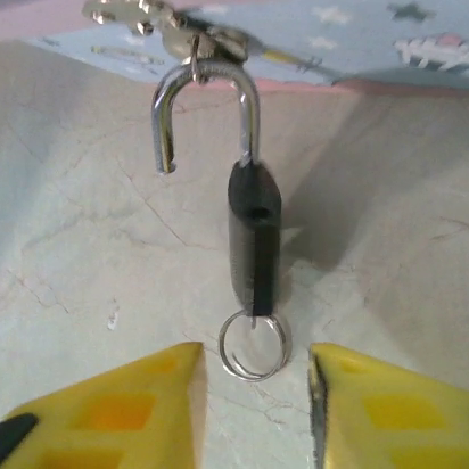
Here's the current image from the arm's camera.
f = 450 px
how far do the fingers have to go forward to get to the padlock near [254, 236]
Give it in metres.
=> 0.019
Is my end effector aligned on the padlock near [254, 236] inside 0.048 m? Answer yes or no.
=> Yes.
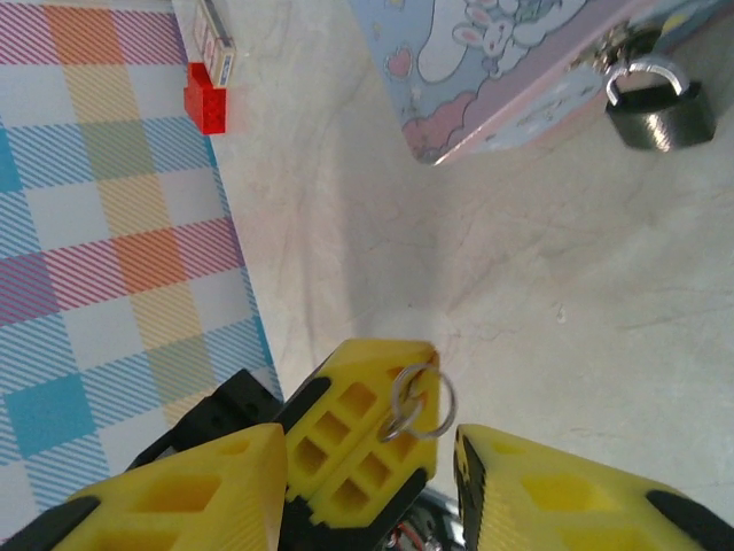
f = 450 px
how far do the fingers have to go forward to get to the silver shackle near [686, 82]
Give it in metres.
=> 0.104
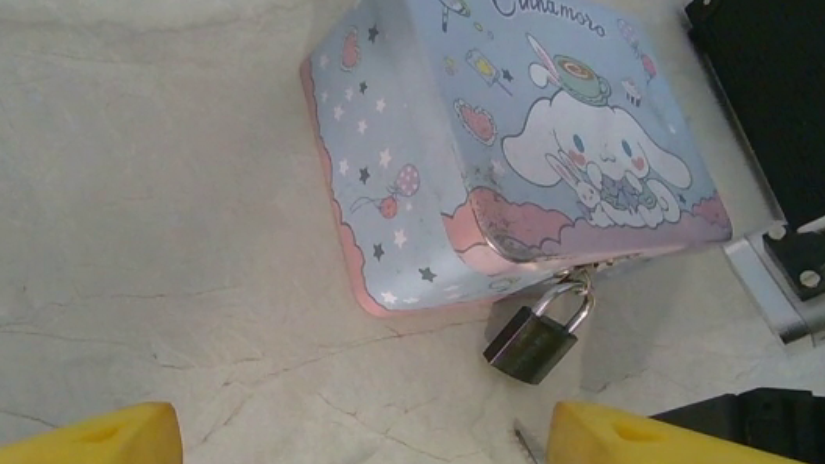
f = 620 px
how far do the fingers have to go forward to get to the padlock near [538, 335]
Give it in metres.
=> 0.137
